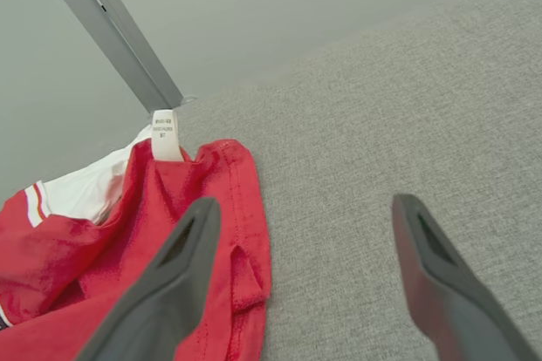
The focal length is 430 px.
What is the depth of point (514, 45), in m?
0.29
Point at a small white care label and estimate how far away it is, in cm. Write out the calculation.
Location: (163, 120)
Opposite edges: (163, 110), (168, 161)
Span in the image = √((168 - 163)² + (161 - 110)²) = 51 px
Actual span ≈ 3.1 cm
Depth = focal length · actual span / span in the image = 430 · 3.1 / 51 = 26.1 cm
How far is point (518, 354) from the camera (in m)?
0.07
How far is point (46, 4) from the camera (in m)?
0.64
